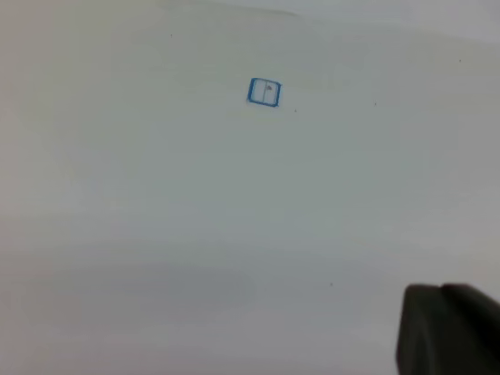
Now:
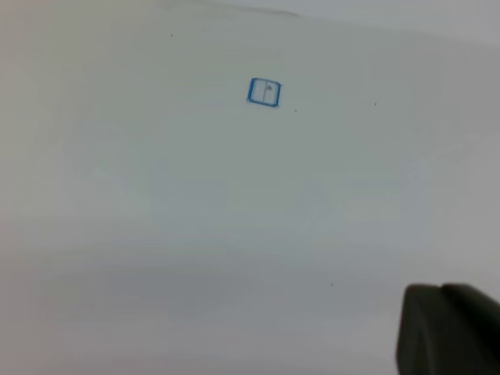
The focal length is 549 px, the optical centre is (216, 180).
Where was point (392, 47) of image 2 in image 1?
[392, 47]
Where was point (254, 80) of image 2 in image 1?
[253, 80]
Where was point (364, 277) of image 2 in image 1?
[364, 278]
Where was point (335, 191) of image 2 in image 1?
[335, 192]
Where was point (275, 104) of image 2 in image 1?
[275, 104]
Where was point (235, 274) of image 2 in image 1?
[235, 274]
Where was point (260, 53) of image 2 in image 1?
[260, 54]
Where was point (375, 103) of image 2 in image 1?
[375, 103]
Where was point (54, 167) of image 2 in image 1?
[54, 167]
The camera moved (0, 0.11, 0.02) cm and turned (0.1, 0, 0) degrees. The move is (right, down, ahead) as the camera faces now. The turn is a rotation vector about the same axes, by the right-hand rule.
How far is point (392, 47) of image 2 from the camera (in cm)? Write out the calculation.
In image 1: (392, 47)
Lens distortion: small
Corrected for the turn = (392, 47) rotated by (-0.1, 0, 0) degrees = (392, 48)
Disparity in y = 48 - 47 = 1 px, too small to triangulate
Depth ≈ 57.2 cm
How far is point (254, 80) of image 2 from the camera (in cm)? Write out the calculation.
In image 1: (253, 80)
Lens distortion: small
Corrected for the turn = (253, 80) rotated by (-0.1, 0, 0) degrees = (253, 81)
Disparity in x = 253 - 254 = -1 px, too small to triangulate
Depth ≈ 47.6 cm
